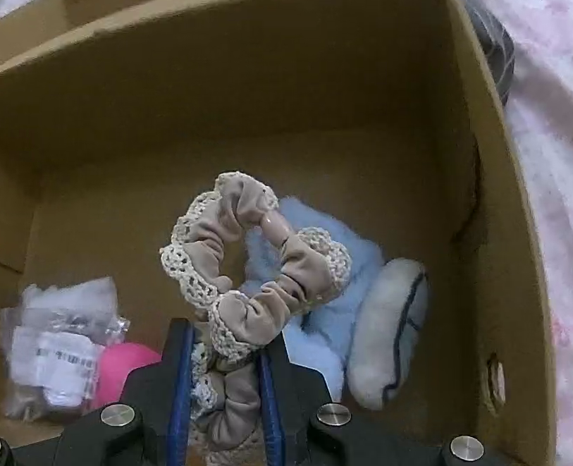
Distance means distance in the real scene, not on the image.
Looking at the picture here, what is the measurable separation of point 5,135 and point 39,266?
0.298ft

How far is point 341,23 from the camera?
173 mm

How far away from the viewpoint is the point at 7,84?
0.191 m

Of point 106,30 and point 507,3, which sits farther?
point 507,3

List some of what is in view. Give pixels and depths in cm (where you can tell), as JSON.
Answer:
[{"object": "beige lace-trimmed scrunchie", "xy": [254, 256]}, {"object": "open cardboard box", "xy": [200, 87], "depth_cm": 21.2}, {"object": "pink sponge", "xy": [124, 369]}]

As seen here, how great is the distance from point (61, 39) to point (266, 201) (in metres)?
0.155

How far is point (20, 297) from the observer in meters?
0.248

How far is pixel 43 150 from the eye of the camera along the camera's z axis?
255mm

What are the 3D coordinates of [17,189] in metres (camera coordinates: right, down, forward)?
(-0.184, -0.030, 0.257)

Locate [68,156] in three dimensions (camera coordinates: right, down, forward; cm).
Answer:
(-14.7, -5.2, 26.5)

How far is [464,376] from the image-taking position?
179 mm

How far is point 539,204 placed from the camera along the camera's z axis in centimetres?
22.1

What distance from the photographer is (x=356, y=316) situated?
178 mm

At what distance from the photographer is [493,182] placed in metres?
0.137

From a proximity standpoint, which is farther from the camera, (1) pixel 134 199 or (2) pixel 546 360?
(1) pixel 134 199

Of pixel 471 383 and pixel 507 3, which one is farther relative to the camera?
pixel 507 3

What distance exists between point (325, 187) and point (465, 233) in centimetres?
8.2

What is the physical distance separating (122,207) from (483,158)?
209 mm
